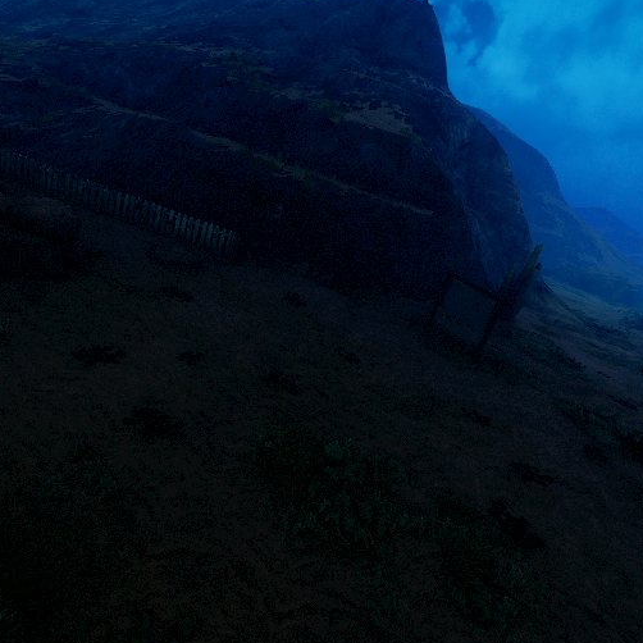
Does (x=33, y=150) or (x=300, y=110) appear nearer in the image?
(x=33, y=150)

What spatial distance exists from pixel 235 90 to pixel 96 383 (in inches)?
866

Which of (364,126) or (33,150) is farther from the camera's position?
(364,126)

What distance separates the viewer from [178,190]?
17.1 m

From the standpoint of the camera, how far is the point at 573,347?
2128cm

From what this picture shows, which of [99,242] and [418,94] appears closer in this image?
[99,242]

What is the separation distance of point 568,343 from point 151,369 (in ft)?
71.7

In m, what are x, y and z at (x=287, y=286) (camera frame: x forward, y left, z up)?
(13.81, 1.14, 1.16)

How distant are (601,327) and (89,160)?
36.1 m

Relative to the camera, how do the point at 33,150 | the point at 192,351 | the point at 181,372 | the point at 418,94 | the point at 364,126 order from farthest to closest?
the point at 418,94 → the point at 364,126 → the point at 33,150 → the point at 192,351 → the point at 181,372

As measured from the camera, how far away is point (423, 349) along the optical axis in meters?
13.0

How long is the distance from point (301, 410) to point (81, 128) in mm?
19610

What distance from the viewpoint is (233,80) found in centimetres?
2456

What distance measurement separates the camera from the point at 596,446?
10.2 metres

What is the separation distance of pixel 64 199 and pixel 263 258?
7.47m

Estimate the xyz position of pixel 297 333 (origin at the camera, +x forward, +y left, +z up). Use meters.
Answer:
(10.63, 0.62, -0.33)

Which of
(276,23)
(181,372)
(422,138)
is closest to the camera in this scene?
(181,372)

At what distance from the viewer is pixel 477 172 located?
36.2m

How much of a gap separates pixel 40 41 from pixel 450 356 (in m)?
34.6

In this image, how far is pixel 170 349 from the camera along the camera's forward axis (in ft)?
25.6

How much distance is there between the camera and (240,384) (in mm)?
7393

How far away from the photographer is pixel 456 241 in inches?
810

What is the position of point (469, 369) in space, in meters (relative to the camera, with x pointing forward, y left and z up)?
(12.58, -4.54, -1.50)
